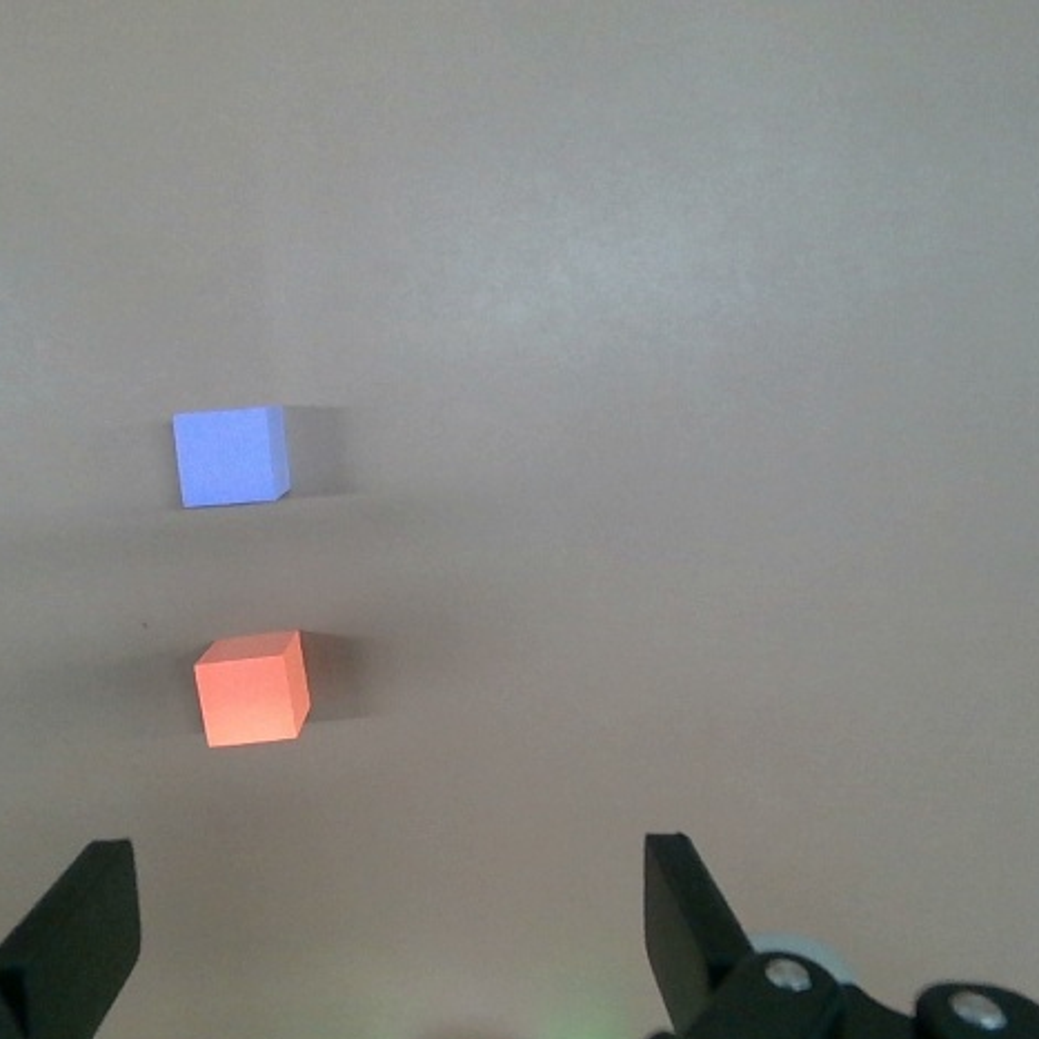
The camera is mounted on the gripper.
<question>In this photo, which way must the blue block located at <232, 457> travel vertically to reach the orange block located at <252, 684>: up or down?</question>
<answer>down</answer>
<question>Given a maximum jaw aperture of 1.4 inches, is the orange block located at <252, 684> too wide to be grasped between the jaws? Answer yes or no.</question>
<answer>yes</answer>
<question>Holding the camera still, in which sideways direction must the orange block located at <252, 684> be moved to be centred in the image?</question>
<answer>right</answer>
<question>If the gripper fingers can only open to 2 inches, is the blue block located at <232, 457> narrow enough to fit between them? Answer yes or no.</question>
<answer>no</answer>
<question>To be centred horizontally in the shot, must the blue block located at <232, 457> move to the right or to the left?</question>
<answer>right</answer>
